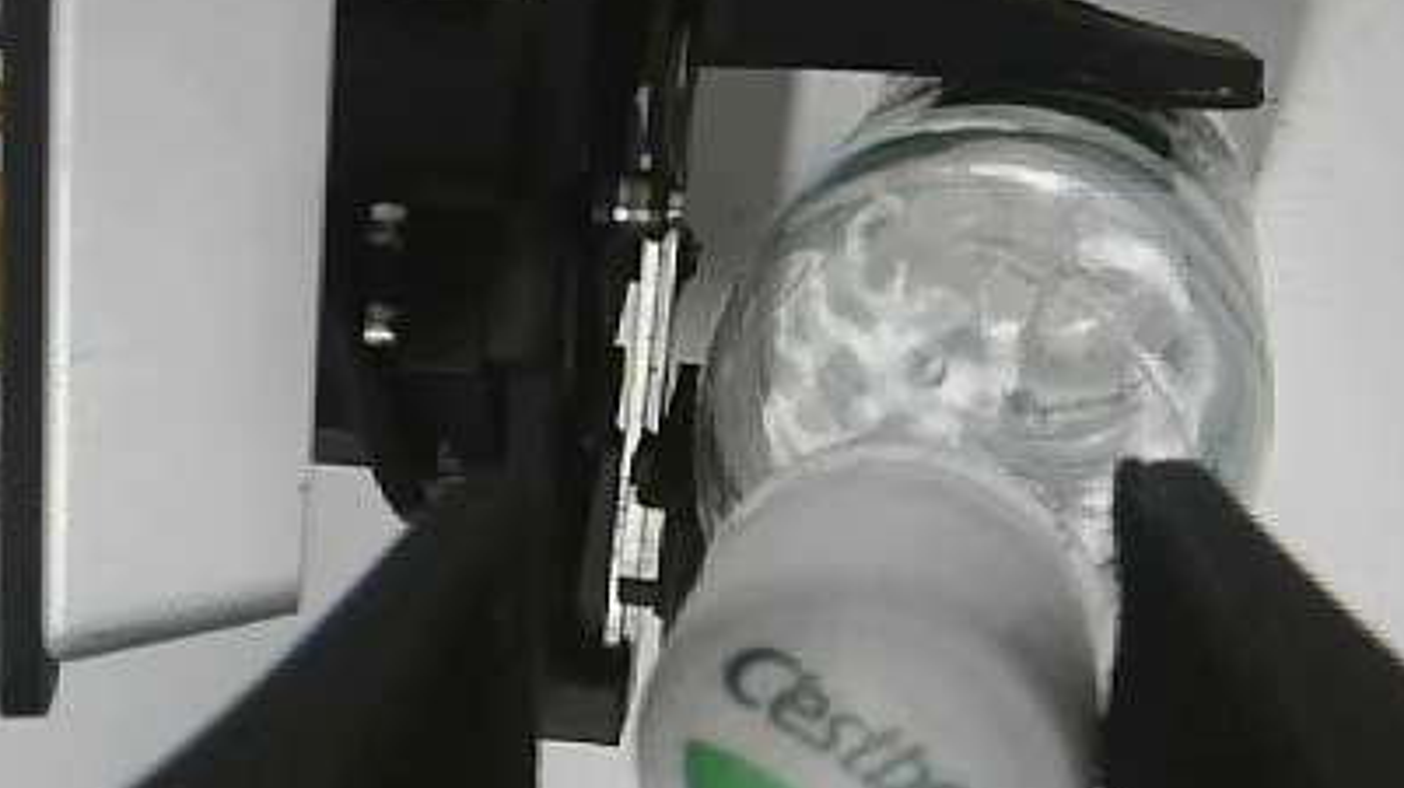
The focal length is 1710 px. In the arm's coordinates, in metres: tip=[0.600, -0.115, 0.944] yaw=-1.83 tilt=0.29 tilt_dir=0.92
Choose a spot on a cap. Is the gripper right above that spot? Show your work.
Cap: at (859, 768)
Spot straight below the gripper: (820, 608)
Error right in the picture: about 0.006 m
Error up in the picture: about -0.003 m
Picture right, in the arm's axes = (cos(yaw), sin(yaw)) = (cos(-1.83), sin(-1.83)) = (-0.256, -0.967)
Picture up, in the arm's axes = (-sin(yaw), cos(yaw)) = (0.967, -0.256)
Move = error right * picture right + error up * picture up = 0.006 * (-0.256, -0.967) + (-0.003) * (0.967, -0.256) = (-0.004, -0.005) m
Goal = tip + move = (0.600, -0.115) + (-0.004, -0.005) = (0.596, -0.120) m
Length of the move = sqrt((-0.004)^2 + (-0.005)^2) = 0.006 m
Lined up (within 0.02 m)? 0.006 < 0.02, so yes
